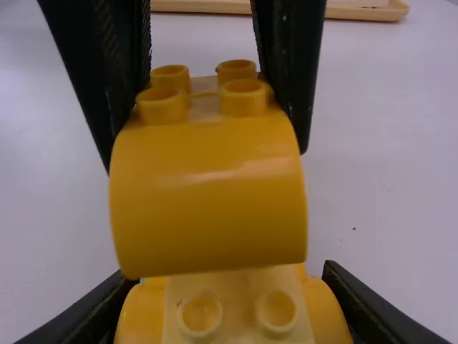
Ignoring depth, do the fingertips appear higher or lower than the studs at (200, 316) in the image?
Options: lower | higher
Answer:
higher
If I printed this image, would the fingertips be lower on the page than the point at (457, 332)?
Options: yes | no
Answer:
no
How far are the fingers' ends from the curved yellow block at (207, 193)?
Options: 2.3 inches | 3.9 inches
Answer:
2.3 inches
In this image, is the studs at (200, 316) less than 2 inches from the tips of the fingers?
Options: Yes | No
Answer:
Yes
